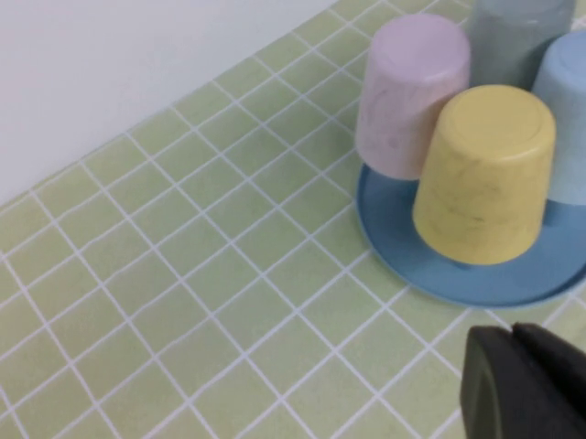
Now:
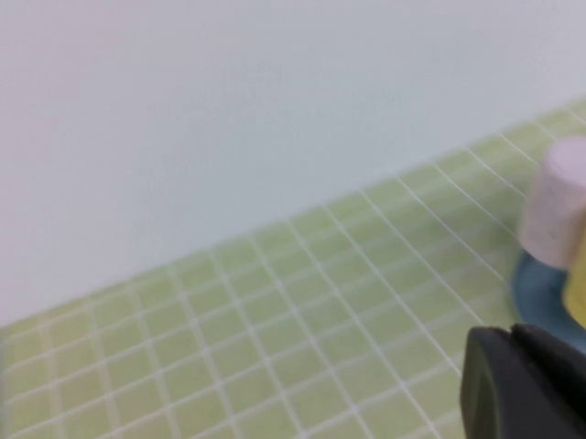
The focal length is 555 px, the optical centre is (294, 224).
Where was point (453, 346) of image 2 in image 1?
[299, 291]
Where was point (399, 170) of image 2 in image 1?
[215, 70]
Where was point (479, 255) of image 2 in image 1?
[318, 169]
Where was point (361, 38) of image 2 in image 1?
out of view
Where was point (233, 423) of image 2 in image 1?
out of view
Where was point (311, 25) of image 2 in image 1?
out of view
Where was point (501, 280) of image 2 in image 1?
[345, 197]
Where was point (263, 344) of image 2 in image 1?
[65, 338]
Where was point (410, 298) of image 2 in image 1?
[244, 239]
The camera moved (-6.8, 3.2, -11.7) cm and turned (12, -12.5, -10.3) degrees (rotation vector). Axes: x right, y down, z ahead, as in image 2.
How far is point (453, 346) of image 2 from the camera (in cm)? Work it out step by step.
Same point in image 1: (299, 291)
Lens distortion: small
With the camera's turn undone = (299, 291) rotated by (-12, 12.5, 10.3) degrees = (401, 428)
Disparity in y = 428 − 346 = 82 px
Pixels from centre = 428 − 224 = 204 px
Depth = (focal length × move down − pixels from centre × move ahead) / disparity = (555 × 3.2 − 204 × (-11.7)) / 82 = (1776 − (-2386.8)) / 82 = 4162.8 / 82 = 50.8 cm
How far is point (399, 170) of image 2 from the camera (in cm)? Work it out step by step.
Same point in image 1: (215, 70)
Lens distortion: small
With the camera's turn undone = (215, 70) rotated by (-12, 12.5, 10.3) degrees = (355, 190)
Disparity in x = 355 − 399 = -44 px
Pixels from centre = 355 − 294 = 61 px
Depth = (focal length × move right − pixels from centre × move ahead) / disparity = (555 × (-6.8) − 61 × (-11.7)) / (-44) = (-3774 − (-713.7)) / (-44) = -3060.3 / (-44) = 69.6 cm
